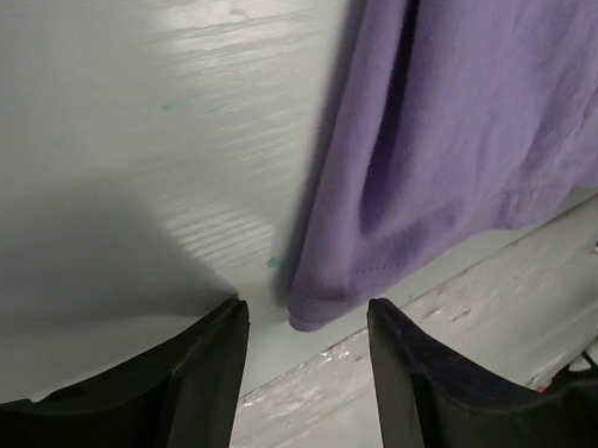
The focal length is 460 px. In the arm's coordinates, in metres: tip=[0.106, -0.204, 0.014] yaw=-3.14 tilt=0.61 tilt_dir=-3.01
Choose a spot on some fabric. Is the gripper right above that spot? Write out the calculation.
Fabric: pixel (504, 87)
Where the gripper would land: (279, 283)
Offset right in the image ≈ 0.085 m
Offset up in the image ≈ 0.048 m
Image right, in the arm's axes = (cos(yaw), sin(yaw)) = (cos(-3.14), sin(-3.14)) = (-1.000, -0.002)
Image up, in the arm's axes = (-sin(yaw), cos(yaw)) = (0.002, -1.000)
Move = offset right × image right + offset up × image up = 0.085 × (-1.000, -0.002) + 0.048 × (0.002, -1.000) = (-0.085, -0.048) m
Goal = tip + move = (0.106, -0.204) + (-0.085, -0.048) = (0.021, -0.252) m
Distance to move = √((-0.085)² + (-0.048)²) = 0.098 m
Lined up (within 0.02 m)? 0.098 ≥ 0.02, so no
